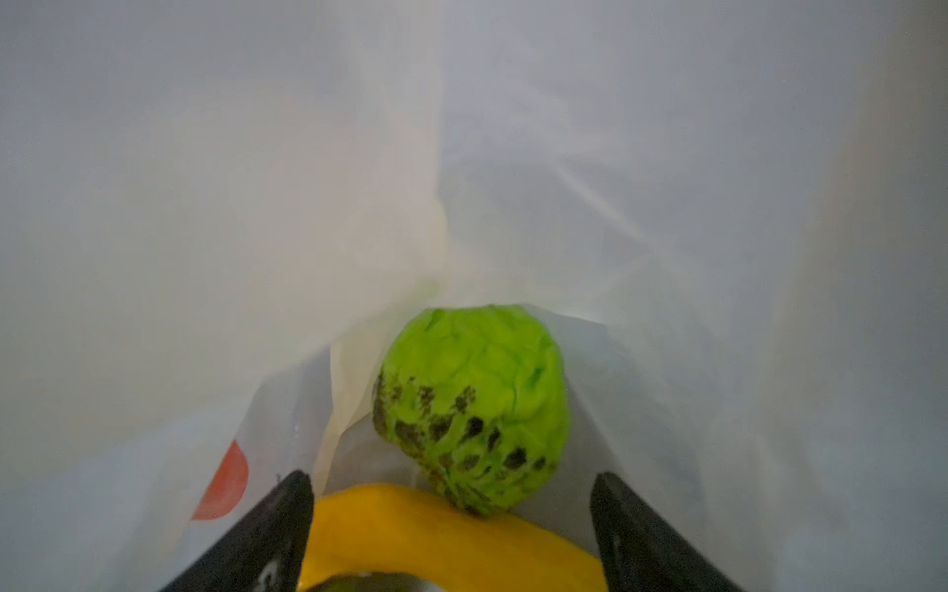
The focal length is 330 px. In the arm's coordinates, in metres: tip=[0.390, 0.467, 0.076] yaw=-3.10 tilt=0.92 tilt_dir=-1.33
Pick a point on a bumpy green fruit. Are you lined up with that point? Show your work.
Bumpy green fruit: pixel (477, 400)
Going straight down, the gripper lands at: (464, 480)
Gap right in the image ~ 0.007 m
Gap up in the image ~ 0.023 m
Image right, in the arm's axes = (cos(yaw), sin(yaw)) = (cos(-3.10), sin(-3.10)) = (-0.999, -0.042)
Image up, in the arm's axes = (-sin(yaw), cos(yaw)) = (0.042, -0.999)
Move = gap right * image right + gap up * image up = 0.007 * (-0.999, -0.042) + 0.023 * (0.042, -0.999) = (-0.006, -0.023) m
New position = tip + move = (0.390, 0.467) + (-0.006, -0.023) = (0.384, 0.444) m
Distance to move = sqrt((-0.006)**2 + (-0.023)**2) = 0.024 m
Lined up (within 0.02 m)? 0.024 >= 0.02, so no
